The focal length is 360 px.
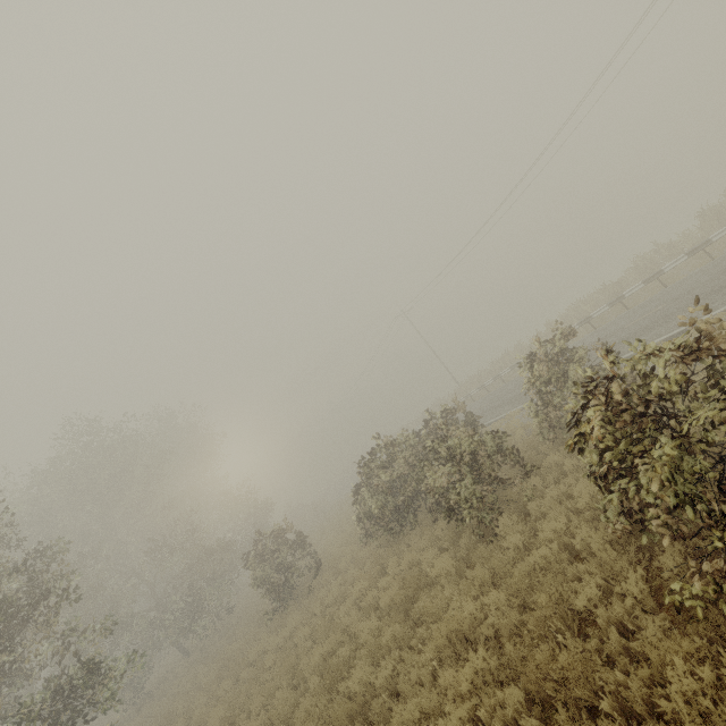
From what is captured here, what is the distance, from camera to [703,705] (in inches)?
127

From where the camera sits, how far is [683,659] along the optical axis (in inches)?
143

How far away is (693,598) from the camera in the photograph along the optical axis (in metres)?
4.19

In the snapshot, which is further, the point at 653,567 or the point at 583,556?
the point at 583,556

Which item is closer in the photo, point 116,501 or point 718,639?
point 718,639

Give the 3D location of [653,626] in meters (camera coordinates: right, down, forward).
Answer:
(3.49, 3.16, 4.35)

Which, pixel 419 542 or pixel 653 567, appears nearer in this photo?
pixel 653 567

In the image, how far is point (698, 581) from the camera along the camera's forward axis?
3.94 m

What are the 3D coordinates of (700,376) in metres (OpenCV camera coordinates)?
(7.87, 0.30, 8.46)

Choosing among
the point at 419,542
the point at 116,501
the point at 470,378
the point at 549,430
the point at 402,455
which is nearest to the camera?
the point at 549,430

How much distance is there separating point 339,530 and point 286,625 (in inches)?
406

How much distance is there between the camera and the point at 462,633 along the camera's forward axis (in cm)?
661

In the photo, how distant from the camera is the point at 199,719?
1205 cm

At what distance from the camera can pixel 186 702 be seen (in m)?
15.4

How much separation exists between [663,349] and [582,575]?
394 cm

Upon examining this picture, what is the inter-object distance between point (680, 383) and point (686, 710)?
11.4 ft

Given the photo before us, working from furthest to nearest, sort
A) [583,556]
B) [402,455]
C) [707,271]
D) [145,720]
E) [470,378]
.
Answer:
[470,378] > [145,720] > [707,271] > [402,455] > [583,556]

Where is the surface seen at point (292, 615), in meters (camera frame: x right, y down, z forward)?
(-2.83, 10.08, 14.50)

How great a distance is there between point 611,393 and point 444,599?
19.9ft

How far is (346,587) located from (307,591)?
11.6 feet
